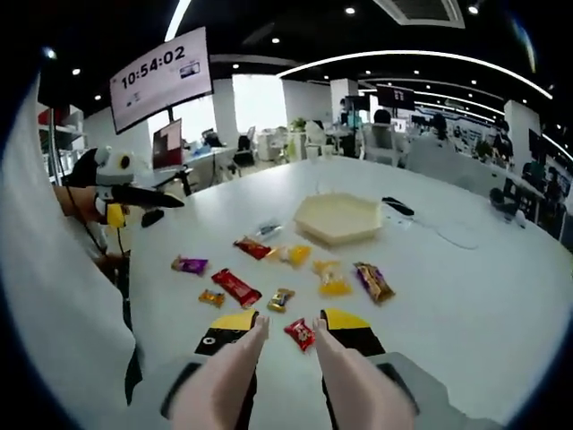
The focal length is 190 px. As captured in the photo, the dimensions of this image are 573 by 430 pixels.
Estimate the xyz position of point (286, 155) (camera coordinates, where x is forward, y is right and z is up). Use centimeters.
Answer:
(429.2, -9.9, 158.5)

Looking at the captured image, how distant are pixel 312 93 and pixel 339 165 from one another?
575.2cm

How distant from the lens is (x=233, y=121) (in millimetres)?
4356

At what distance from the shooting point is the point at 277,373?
0.169 metres

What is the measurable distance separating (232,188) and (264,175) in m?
0.196

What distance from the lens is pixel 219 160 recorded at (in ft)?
7.369

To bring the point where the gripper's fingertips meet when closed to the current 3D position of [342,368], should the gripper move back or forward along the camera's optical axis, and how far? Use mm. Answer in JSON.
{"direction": "back", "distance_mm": 73}

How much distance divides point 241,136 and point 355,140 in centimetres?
253.1

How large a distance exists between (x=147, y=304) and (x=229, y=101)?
5264 millimetres

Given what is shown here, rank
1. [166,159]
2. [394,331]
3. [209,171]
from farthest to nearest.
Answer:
[209,171]
[166,159]
[394,331]

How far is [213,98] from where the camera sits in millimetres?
3829

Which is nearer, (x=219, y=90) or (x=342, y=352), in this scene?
(x=342, y=352)

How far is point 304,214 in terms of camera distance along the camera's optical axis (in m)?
0.468

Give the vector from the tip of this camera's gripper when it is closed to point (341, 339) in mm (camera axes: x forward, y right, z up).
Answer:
(-55, 12, 2)

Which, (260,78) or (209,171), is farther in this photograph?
(260,78)

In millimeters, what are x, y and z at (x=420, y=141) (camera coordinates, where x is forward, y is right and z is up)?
(800, 722, 447)

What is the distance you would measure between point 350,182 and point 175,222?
2.109 feet

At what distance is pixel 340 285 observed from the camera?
0.272 meters

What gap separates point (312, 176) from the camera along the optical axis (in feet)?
2.582

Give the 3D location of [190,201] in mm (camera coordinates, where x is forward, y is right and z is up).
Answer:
(674, -396, 84)

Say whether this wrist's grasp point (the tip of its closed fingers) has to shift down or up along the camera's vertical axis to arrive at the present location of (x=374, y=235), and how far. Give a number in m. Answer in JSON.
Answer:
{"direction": "up", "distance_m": 0.027}

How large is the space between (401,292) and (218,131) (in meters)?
5.125

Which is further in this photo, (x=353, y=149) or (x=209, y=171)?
(x=353, y=149)

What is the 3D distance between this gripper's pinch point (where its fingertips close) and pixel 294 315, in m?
0.137

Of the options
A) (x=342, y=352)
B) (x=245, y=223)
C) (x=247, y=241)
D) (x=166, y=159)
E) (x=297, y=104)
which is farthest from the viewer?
(x=297, y=104)

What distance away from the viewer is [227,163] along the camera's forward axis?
2357 millimetres

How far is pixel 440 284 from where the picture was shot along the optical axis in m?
0.240
